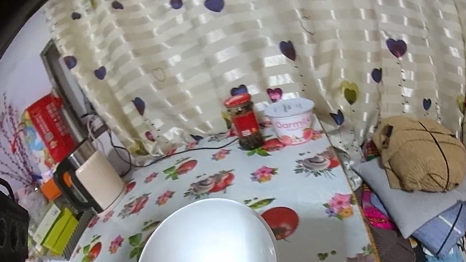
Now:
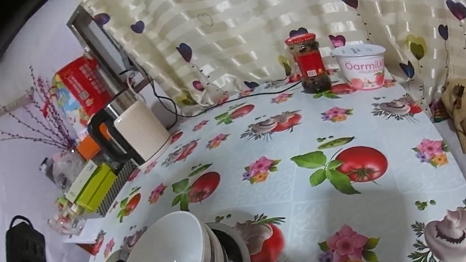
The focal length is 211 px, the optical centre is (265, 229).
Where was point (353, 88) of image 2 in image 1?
[282, 144]
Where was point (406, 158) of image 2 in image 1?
[316, 214]
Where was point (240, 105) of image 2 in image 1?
[185, 159]
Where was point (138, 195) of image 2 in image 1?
[99, 243]
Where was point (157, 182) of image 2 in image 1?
[115, 233]
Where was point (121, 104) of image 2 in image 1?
[82, 154]
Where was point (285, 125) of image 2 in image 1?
[220, 186]
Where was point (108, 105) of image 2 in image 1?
[71, 155]
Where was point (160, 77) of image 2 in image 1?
[117, 128]
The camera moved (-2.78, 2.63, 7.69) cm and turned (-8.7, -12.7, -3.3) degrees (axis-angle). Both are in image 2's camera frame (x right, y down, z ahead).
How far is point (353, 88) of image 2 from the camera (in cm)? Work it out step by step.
Match in image 1: (282, 144)
Lens distortion: too large to triangulate
Depth by eye ~ 33.8 cm
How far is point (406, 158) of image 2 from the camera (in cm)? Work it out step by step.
Match in image 1: (316, 214)
Lens distortion: too large to triangulate
Depth by eye ~ 20.5 cm
